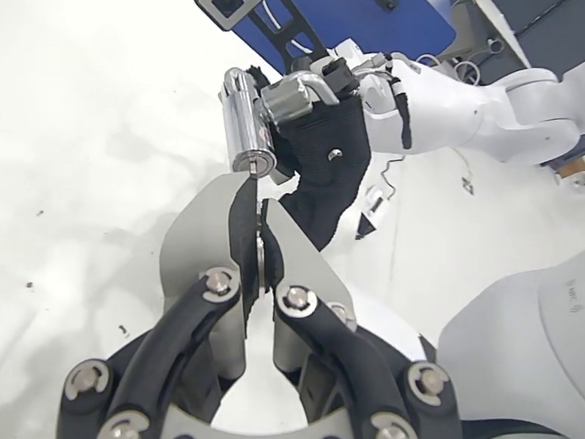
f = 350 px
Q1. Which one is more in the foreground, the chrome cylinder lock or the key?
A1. the key

